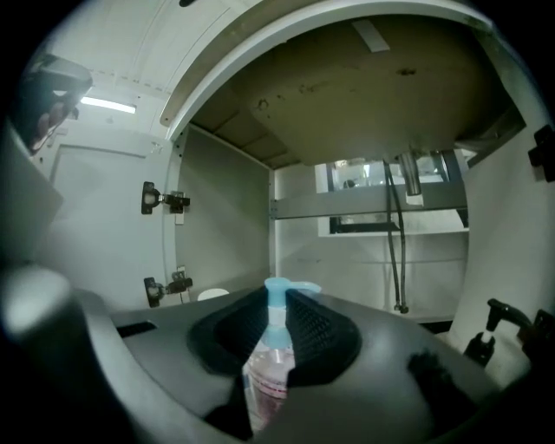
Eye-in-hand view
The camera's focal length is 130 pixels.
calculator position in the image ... Not found.
pixel of the open cabinet ... (x=226, y=217)
point (x=165, y=193) camera depth (m) ... 0.216
